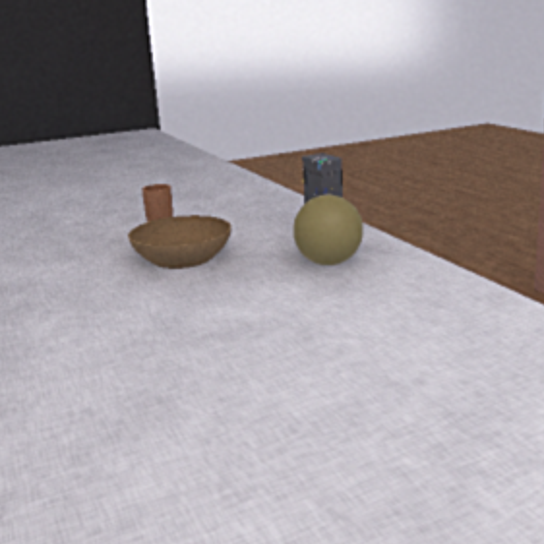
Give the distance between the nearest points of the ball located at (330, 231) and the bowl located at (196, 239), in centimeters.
7
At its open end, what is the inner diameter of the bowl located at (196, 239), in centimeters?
10
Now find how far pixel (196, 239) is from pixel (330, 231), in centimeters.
18
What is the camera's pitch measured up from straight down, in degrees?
69
